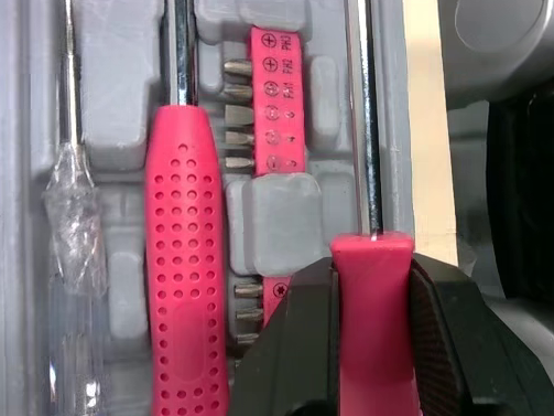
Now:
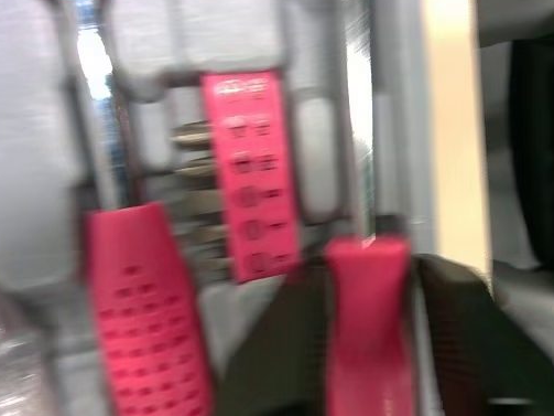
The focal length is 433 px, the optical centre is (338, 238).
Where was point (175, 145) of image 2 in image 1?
[224, 75]
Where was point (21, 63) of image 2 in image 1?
[135, 1]
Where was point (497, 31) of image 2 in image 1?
[469, 91]
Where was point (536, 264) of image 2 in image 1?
[510, 294]
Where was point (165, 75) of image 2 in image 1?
[224, 25]
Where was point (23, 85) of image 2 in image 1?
[133, 14]
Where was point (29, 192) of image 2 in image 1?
[121, 82]
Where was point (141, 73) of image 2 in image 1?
[208, 20]
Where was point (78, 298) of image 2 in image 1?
[137, 168]
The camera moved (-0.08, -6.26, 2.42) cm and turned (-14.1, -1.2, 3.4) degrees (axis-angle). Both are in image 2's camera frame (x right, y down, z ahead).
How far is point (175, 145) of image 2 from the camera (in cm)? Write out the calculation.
In image 1: (224, 75)
Lens distortion: small
Without the rotation = (224, 75) rotated by (14.1, 1.2, -3.4) degrees = (205, -52)
Shift in y = -52 - 145 = -197 px
Pixels from centre = -52 - 238 = -290 px
Depth = (focal length · move down - pixels from centre · move ahead) / shift = (433 · (-6.26) - (-290) · 2.42) / (-197) = (-2710.58 - (-701.8)) / (-197) = -2008.78 / (-197) = 10.2 cm
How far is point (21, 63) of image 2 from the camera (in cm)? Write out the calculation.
In image 1: (135, 1)
Lens distortion: small
Without the rotation = (135, 1) rotated by (14.1, 1.2, -3.4) degrees = (89, -143)
Shift in y = -143 - 63 = -206 px
Pixels from centre = -143 - 238 = -381 px
Depth = (focal length · move down - pixels from centre · move ahead) / shift = (433 · (-6.26) - (-381) · 2.42) / (-206) = (-2710.58 - (-922.02)) / (-206) = -1788.56 / (-206) = 8.7 cm
